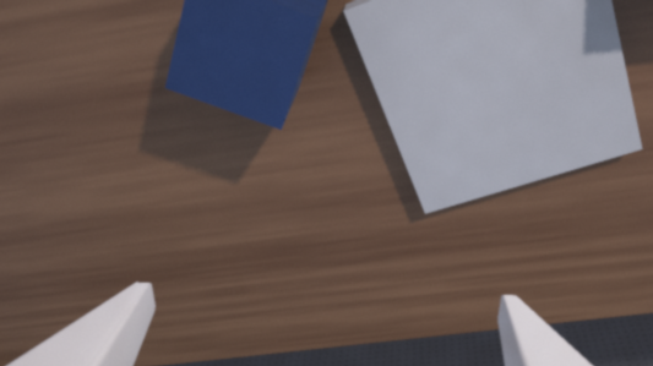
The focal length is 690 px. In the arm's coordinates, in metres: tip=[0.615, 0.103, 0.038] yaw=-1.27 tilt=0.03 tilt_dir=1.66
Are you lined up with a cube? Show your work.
Cube: pixel (245, 54)
Spot straight below the gripper: (369, 73)
Error right in the picture: about -0.036 m
Error up in the picture: about 0.014 m
Picture right, in the arm's axes = (cos(yaw), sin(yaw)) = (cos(-1.27), sin(-1.27)) = (0.296, -0.955)
Picture up, in the arm's axes = (-sin(yaw), cos(yaw)) = (0.955, 0.296)
Move = error right * picture right + error up * picture up = -0.036 * (0.296, -0.955) + 0.014 * (0.955, 0.296) = (0.003, 0.039) m
Target = tip + move = (0.615, 0.103) + (0.003, 0.039) = (0.618, 0.142) m
Distance to move = sqrt(0.003^2 + 0.039^2) = 0.039 m
Lined up (within 0.02 m)? 0.039 >= 0.02, so no
